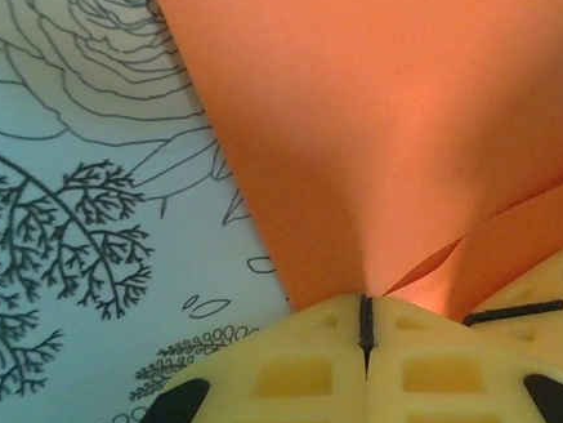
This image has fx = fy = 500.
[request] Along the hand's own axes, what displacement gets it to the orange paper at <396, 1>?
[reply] 0.5 cm right, 5.6 cm up, 1.2 cm forward
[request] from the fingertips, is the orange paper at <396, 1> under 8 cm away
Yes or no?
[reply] Yes
